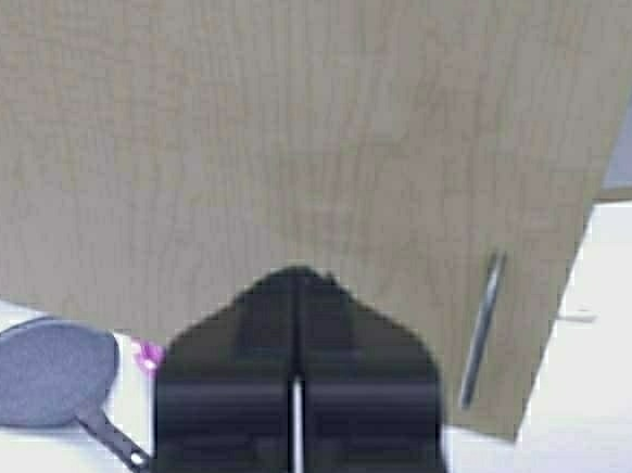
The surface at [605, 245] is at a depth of 1.127 m.
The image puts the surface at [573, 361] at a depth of 0.925 m.
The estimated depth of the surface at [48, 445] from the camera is 0.797 m.
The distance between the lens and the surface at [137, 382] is 0.879 m.
